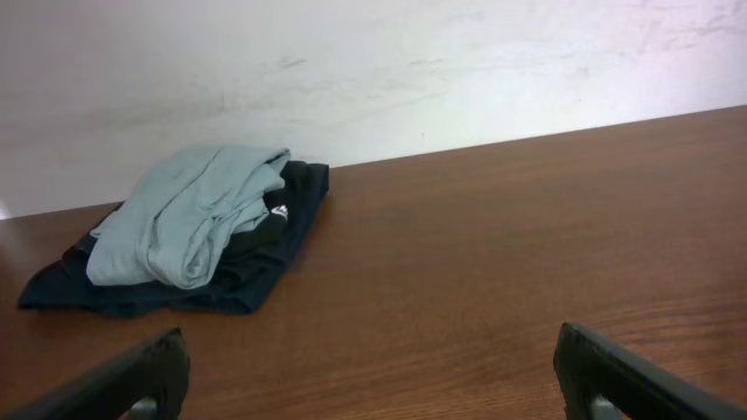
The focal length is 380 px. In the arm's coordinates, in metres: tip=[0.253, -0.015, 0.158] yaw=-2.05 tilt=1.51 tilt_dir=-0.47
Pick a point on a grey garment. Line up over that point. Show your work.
Grey garment: at (195, 203)
Spot straight below the gripper: below the picture
Gap right in the picture ~ -0.195 m
Gap up in the picture ~ 0.274 m
Picture right, in the arm's axes = (cos(yaw), sin(yaw)) = (cos(-2.05), sin(-2.05)) = (-0.461, -0.887)
Picture up, in the arm's axes = (-sin(yaw), cos(yaw)) = (0.887, -0.461)
Move = gap right * picture right + gap up * picture up = -0.195 * (-0.461, -0.887) + 0.274 * (0.887, -0.461) = (0.333, 0.047) m
Goal = tip + move = (0.253, -0.015) + (0.333, 0.047) = (0.586, 0.032) m
Length of the move = sqrt(0.333**2 + 0.047**2) = 0.336 m
Already lined up (within 0.02 m)? 0.336 >= 0.02, so no
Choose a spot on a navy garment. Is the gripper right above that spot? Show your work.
Navy garment: at (61, 287)
Spot straight below the gripper: below the picture
Gap right in the picture ~ -0.332 m
Gap up in the picture ~ 0.221 m
Picture right, in the arm's axes = (cos(yaw), sin(yaw)) = (cos(-2.05), sin(-2.05)) = (-0.461, -0.887)
Picture up, in the arm's axes = (-sin(yaw), cos(yaw)) = (0.887, -0.461)
Move = gap right * picture right + gap up * picture up = -0.332 * (-0.461, -0.887) + 0.221 * (0.887, -0.461) = (0.349, 0.193) m
Goal = tip + move = (0.253, -0.015) + (0.349, 0.193) = (0.602, 0.178) m
Length of the move = sqrt(0.349**2 + 0.193**2) = 0.399 m
Lined up (within 0.02 m)? 0.399 >= 0.02, so no
